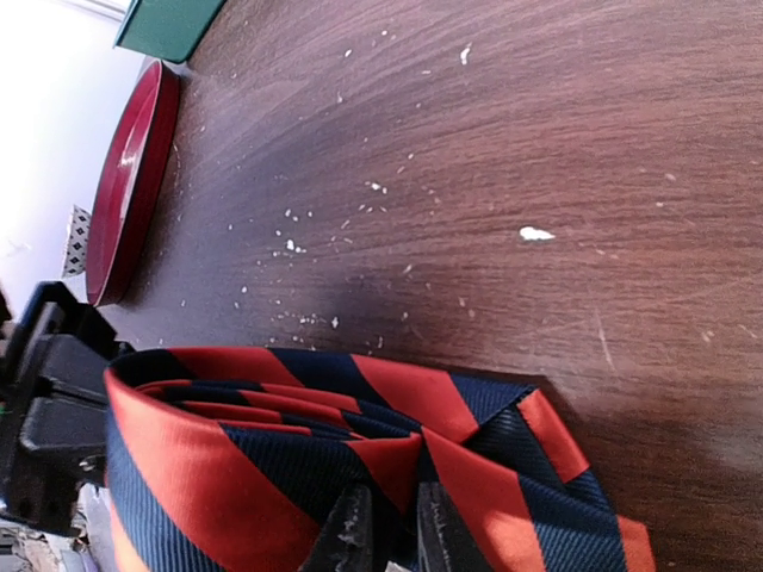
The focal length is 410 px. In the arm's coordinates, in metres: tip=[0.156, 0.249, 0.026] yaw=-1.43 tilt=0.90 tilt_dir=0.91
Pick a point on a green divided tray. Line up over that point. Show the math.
Green divided tray: at (160, 29)
Where the gripper would land: (393, 500)
Offset right in the picture ≈ -0.259 m
Offset up in the picture ≈ 0.343 m
Picture right, in the arm's axes = (cos(yaw), sin(yaw)) = (cos(-1.43), sin(-1.43)) = (0.140, -0.990)
Picture up, in the arm's axes = (-sin(yaw), cos(yaw)) = (0.990, 0.140)
Move = offset right * picture right + offset up * picture up = -0.259 * (0.140, -0.990) + 0.343 * (0.990, 0.140) = (0.303, 0.304) m
New position = tip + move = (0.156, 0.249) + (0.303, 0.304) = (0.459, 0.553) m
Distance to move = sqrt(0.303^2 + 0.304^2) = 0.429 m
Lined up before moving (within 0.02 m)? 0.429 >= 0.02, so no
